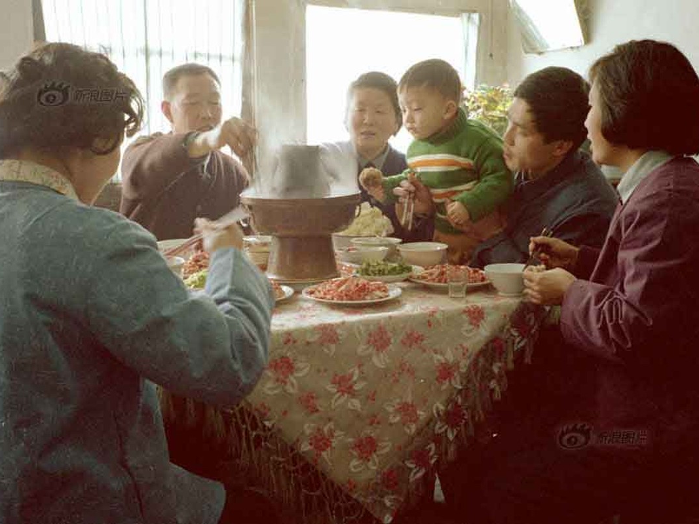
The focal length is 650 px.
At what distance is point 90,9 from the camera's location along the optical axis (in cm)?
447

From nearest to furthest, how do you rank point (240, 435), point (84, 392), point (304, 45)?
point (84, 392), point (240, 435), point (304, 45)

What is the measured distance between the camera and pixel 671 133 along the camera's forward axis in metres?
1.58

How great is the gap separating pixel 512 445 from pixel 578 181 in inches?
34.7

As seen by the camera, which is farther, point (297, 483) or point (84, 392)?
point (297, 483)

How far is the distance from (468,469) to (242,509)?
92 centimetres

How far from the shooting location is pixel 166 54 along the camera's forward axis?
4802 mm

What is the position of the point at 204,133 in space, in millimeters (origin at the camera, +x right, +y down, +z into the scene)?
(-544, -482, 2423)

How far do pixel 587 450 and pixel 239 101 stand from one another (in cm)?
427

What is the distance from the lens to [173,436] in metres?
1.66

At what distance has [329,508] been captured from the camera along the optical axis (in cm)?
166

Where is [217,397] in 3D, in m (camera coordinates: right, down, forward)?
(-0.21, 0.21, 1.03)

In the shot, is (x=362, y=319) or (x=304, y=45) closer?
(x=362, y=319)

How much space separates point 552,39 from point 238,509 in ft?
16.9

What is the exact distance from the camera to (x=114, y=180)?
4806mm

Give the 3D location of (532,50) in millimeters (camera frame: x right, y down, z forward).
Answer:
(1629, -1884, 5799)

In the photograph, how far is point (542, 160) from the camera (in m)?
2.22

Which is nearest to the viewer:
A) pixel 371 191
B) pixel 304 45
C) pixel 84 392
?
pixel 84 392

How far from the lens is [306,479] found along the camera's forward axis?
1.64 m

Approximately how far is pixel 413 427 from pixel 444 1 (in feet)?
16.9

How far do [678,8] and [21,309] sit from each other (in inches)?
177

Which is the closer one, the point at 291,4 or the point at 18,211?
the point at 18,211

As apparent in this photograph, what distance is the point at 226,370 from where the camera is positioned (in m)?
1.01
